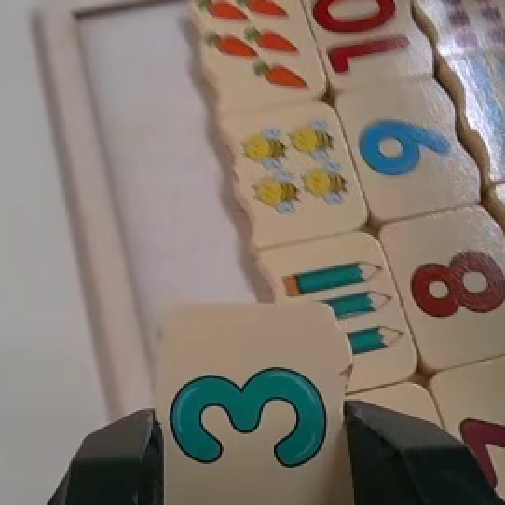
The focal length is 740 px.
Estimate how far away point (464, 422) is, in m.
0.151
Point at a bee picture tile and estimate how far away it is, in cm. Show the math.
Location: (299, 191)
Edge pixels: (235, 185), (350, 160)
Span in pixels = √((350 − 235)² + (185 − 160)²) = 118 px
Actual span ≈ 2.7 cm
Depth = focal length × actual span ÷ span in pixels = 740 × 2.7 ÷ 118 = 16.9 cm
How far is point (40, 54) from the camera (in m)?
0.184
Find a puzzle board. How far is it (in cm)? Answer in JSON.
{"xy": [161, 228], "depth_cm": 16.8}
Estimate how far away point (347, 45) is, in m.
0.180
